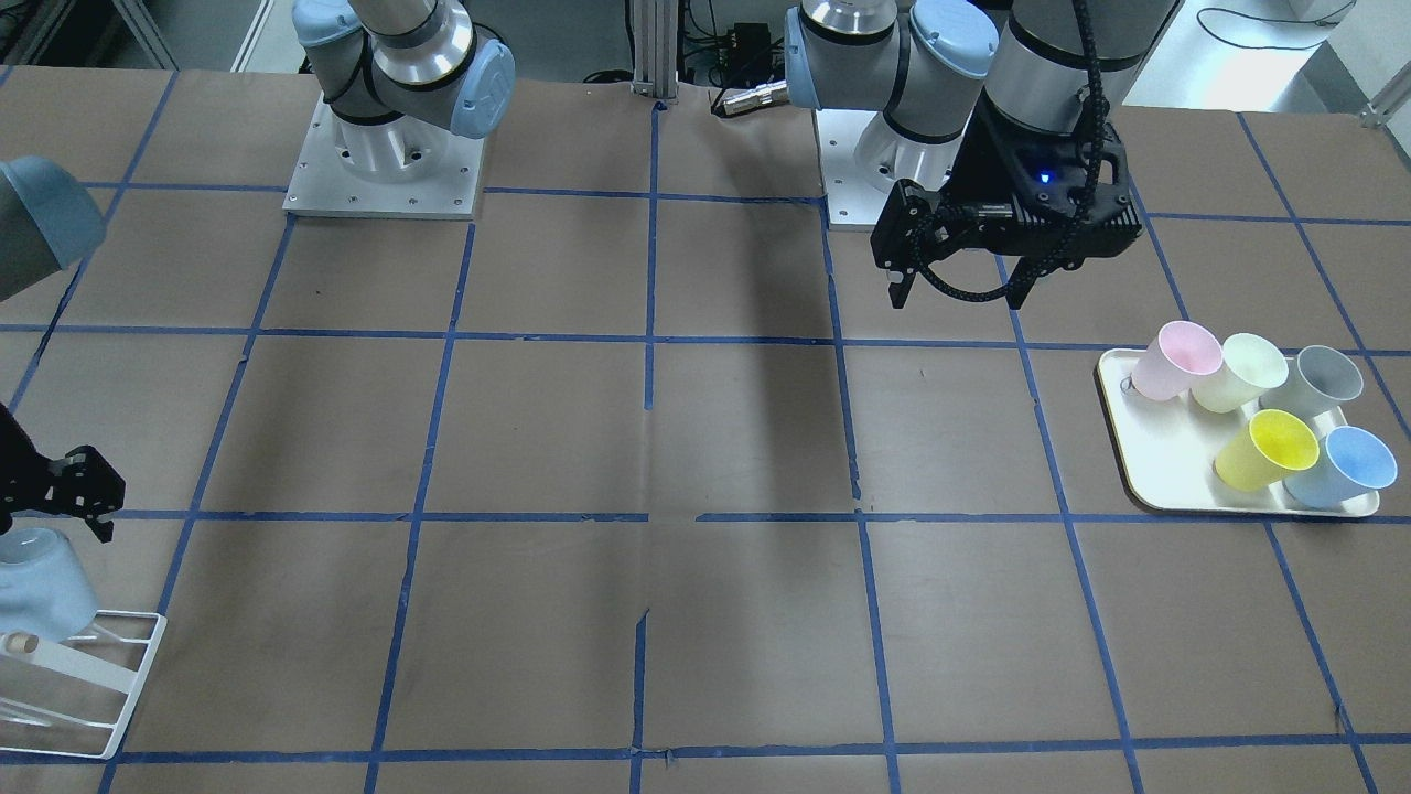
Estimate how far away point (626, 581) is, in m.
0.815
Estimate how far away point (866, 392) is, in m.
0.946
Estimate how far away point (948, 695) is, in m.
0.774
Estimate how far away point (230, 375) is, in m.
0.913
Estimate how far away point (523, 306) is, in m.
0.988
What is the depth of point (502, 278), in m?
1.002
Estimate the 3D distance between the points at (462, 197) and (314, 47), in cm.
23.8
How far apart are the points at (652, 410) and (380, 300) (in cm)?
38.3
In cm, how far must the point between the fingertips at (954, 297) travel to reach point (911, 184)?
12.0
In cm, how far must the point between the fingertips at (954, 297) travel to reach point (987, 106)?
17.1
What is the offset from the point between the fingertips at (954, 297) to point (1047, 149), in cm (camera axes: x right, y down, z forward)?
0.2, -6.2, -16.1
